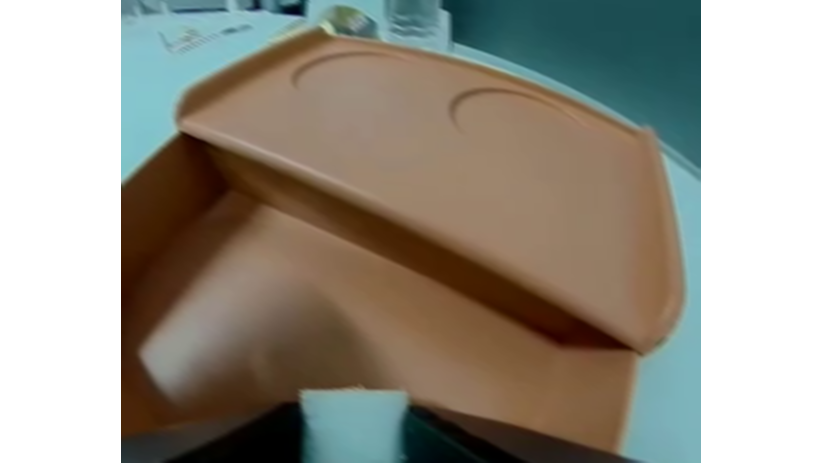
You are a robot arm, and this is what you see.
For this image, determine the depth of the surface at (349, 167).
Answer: About 0.12 meters
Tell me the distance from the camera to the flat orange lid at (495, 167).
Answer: About 0.13 meters
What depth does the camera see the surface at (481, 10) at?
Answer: About 0.36 meters
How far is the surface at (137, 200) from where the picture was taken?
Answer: About 0.12 meters
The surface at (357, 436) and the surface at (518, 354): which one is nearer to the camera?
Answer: The surface at (357, 436)
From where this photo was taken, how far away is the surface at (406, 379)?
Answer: About 0.13 meters
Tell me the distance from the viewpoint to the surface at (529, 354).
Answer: About 0.14 meters
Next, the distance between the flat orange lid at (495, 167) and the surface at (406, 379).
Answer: About 0.11 meters
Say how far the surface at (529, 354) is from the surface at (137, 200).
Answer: About 0.24 meters
